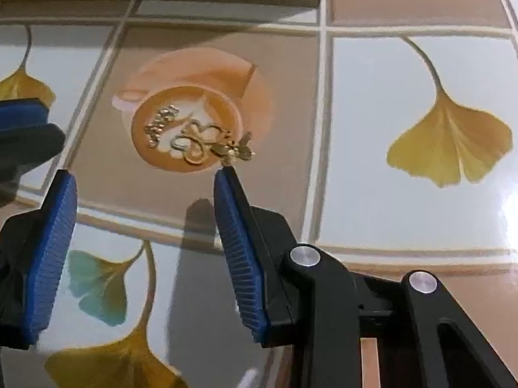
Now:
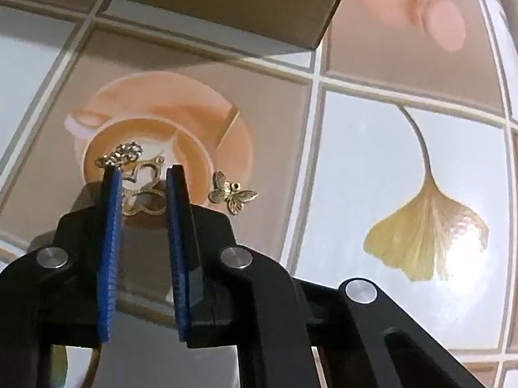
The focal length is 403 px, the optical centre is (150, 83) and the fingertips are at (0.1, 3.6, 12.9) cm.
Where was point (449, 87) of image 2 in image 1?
[450, 12]
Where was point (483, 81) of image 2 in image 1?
[483, 1]
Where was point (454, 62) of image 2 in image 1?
out of view
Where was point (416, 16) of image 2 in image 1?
out of view
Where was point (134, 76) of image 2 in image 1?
[164, 56]
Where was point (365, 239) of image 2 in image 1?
[387, 154]
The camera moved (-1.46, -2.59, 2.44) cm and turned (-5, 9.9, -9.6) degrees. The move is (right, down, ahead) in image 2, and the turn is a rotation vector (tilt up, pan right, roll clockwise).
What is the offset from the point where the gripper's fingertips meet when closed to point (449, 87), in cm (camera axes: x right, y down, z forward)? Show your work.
Same point in image 1: (450, 12)
Lens distortion: large, but it mostly cancels out here
Corrected for the turn = (450, 12) rotated by (5, -9.9, 9.6) degrees = (366, 26)
Disparity in x = 366 - 449 = -83 px
Pixels from centre = 366 - 150 = 216 px
Depth = (focal length · move right - pixels from centre · move ahead) / disparity = (403 · (-1.46) - 216 · 2.44) / (-83) = (-588.38 - 527.04) / (-83) = -1115.42 / (-83) = 13.4 cm
Right of the camera ≈ 12.5 cm
Down from the camera ≈ 0.1 cm
From the fingertips = (right, down, depth) - fingertips = (12.5, 0.1, 13.4) - (0.1, 3.6, 12.9) = (12.4, -3.5, 0.5) cm
Between the fingers? no
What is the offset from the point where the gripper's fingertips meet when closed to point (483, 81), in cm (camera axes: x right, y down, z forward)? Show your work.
Same point in image 1: (483, 1)
Lens distortion: large, but it mostly cancels out here
Corrected for the turn = (483, 1) rotated by (5, -9.9, 9.6) degrees = (394, 22)
Disparity in x = 394 - 483 = -89 px
Pixels from centre = 394 - 150 = 244 px
Depth = (focal length · move right - pixels from centre · move ahead) / disparity = (403 · (-1.46) - 244 · 2.44) / (-89) = (-588.38 - 595.36) / (-89) = -1183.74 / (-89) = 13.3 cm
Right of the camera ≈ 14.7 cm
Down from the camera ≈ -0.1 cm
From the fingertips = (right, down, depth) - fingertips = (14.7, -0.1, 13.3) - (0.1, 3.6, 12.9) = (14.6, -3.7, 0.4) cm
Between the fingers? no
